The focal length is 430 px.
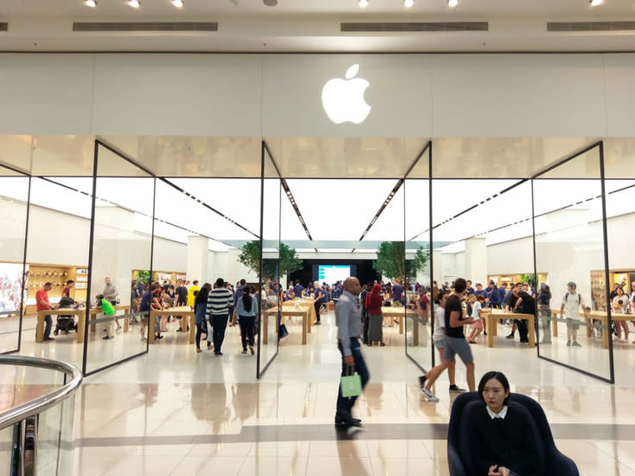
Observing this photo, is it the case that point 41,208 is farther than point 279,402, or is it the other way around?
point 41,208

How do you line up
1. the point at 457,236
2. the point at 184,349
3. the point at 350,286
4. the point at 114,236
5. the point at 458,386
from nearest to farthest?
the point at 350,286, the point at 458,386, the point at 114,236, the point at 184,349, the point at 457,236

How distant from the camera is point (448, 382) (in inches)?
267

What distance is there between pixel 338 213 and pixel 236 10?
36.6 feet

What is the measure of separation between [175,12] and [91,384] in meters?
5.63

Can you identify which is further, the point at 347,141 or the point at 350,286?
the point at 347,141

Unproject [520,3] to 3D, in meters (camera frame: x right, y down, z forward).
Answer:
(2.77, -3.20, 5.79)

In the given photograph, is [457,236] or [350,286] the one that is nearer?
[350,286]

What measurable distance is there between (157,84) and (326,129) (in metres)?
2.74

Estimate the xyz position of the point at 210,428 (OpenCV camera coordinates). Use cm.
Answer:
(-114, 204, 454)

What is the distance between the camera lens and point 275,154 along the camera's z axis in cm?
752

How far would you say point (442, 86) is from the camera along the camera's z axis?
260 inches

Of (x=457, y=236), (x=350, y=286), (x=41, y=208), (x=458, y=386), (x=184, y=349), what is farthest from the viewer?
(x=457, y=236)

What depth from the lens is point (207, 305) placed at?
371 inches

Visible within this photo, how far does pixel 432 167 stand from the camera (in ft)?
26.9

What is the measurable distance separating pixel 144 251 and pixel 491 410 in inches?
313

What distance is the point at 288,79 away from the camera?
6.68 meters

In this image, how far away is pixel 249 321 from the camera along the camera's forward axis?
9161 mm

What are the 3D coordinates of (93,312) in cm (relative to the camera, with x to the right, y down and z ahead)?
(-365, 122, 695)

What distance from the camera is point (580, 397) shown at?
5.84 m

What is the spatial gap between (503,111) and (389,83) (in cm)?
179

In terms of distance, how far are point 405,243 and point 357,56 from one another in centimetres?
462

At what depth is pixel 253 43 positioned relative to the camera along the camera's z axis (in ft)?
21.2
